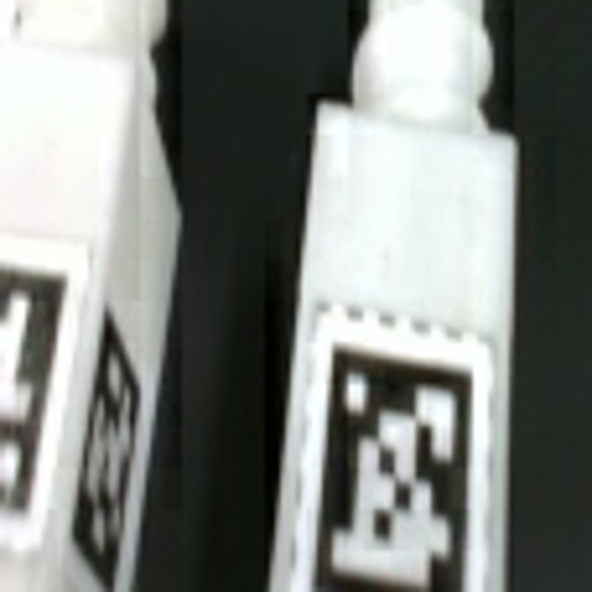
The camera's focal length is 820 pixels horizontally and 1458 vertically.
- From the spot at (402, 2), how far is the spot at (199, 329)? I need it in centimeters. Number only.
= 4.9
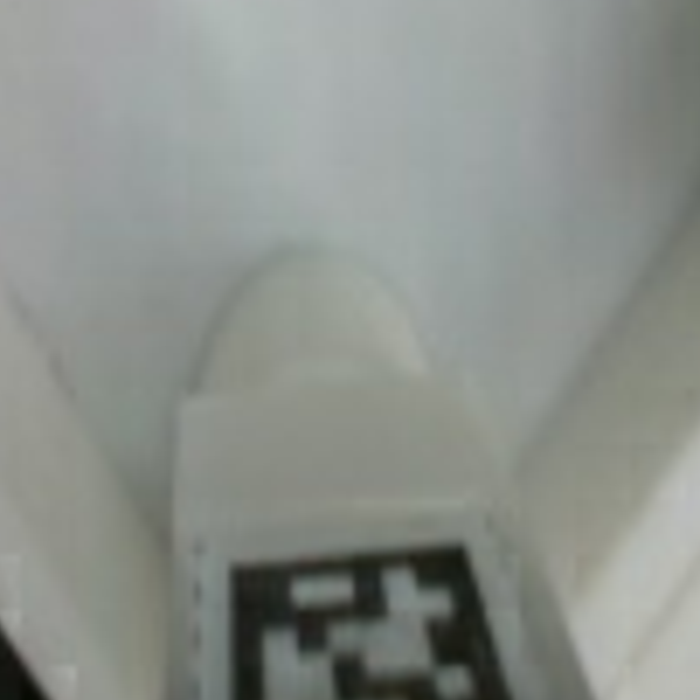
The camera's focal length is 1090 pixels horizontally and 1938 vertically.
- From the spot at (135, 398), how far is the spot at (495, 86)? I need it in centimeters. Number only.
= 5.2
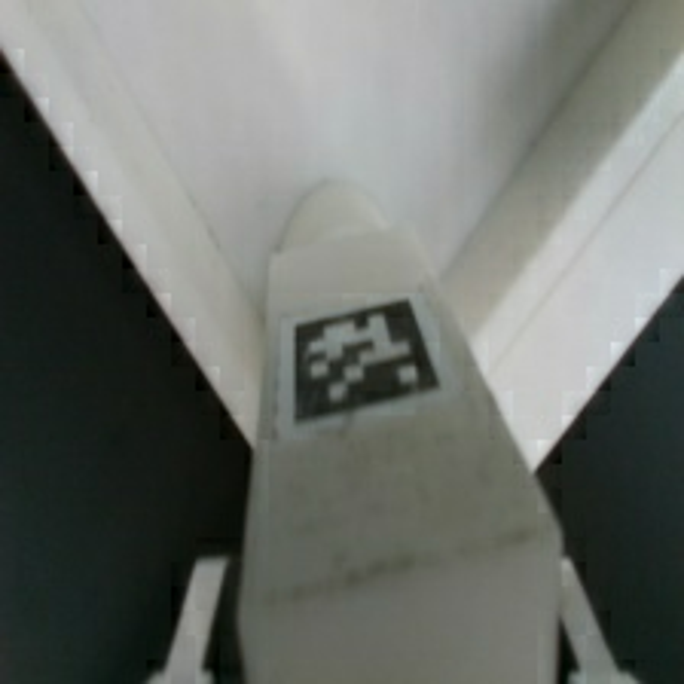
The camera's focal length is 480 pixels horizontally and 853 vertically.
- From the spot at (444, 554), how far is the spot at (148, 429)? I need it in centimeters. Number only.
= 10.8
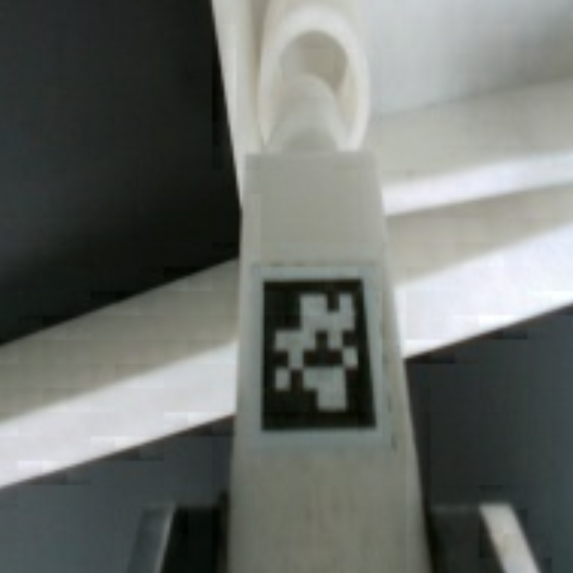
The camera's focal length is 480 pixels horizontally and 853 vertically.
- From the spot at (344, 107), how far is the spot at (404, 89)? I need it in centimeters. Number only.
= 2.9
